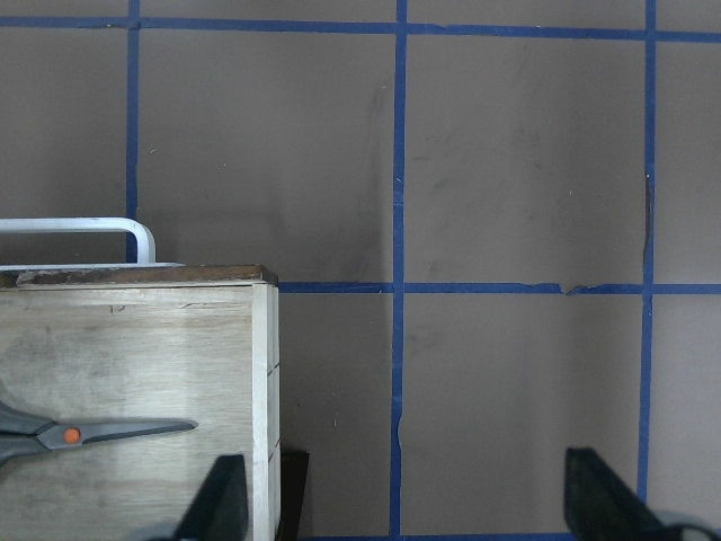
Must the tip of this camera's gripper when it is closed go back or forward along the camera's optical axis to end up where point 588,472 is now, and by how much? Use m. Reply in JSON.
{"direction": "back", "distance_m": 0.031}

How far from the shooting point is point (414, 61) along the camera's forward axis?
1.551ft

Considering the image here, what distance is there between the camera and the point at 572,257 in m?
0.48

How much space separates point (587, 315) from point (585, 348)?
32 millimetres

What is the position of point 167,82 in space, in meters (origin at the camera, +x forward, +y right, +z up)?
(0.463, -0.173, 0.168)

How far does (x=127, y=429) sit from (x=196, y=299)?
0.329 feet

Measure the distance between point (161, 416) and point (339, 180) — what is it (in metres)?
0.24

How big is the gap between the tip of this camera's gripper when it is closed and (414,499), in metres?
0.36

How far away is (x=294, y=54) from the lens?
0.47m

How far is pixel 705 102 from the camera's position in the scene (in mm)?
485

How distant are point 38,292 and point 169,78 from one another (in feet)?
0.74

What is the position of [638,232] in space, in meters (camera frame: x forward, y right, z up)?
(0.486, 0.257, 0.037)

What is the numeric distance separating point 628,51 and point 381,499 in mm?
473

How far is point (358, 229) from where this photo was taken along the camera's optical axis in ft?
1.56

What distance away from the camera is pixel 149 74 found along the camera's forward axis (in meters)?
0.46

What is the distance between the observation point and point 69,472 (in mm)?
346

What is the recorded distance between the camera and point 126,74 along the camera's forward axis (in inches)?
18.18

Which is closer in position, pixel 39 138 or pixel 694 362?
pixel 39 138

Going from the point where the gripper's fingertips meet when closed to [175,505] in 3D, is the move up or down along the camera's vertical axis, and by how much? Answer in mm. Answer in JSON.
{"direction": "down", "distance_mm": 98}

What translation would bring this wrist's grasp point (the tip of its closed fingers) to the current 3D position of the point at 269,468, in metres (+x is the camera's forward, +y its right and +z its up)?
(0.153, -0.067, -0.060)

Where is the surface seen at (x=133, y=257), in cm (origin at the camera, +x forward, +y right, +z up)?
(46.7, -20.4, 1.3)

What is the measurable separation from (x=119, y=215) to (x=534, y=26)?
412mm

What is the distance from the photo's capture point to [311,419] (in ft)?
1.56
